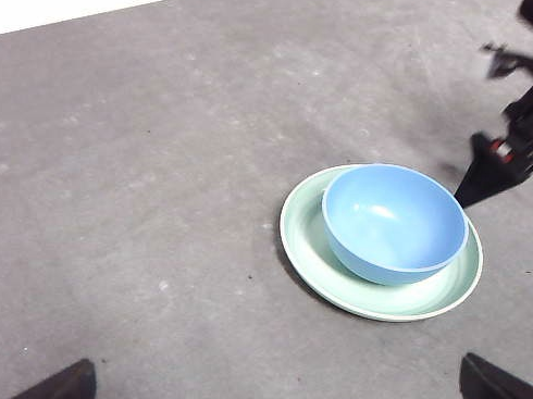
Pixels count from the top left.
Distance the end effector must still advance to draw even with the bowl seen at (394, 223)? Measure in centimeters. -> Still 39.0 centimeters.
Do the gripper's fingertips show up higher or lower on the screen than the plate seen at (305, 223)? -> In the photo, the gripper's fingertips appear lower than the plate seen at (305, 223).
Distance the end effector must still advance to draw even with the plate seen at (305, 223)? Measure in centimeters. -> Still 37.9 centimeters.
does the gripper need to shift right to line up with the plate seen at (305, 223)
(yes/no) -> Yes
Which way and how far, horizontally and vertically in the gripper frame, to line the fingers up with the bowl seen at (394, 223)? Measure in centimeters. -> To center the bowl seen at (394, 223) on the tool axis, the gripper moves 11.8 centimeters to the right and 8.2 centimeters down.
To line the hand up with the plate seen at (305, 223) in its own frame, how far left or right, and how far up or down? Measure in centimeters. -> The gripper should go 2.4 centimeters to the right and 7.9 centimeters down.
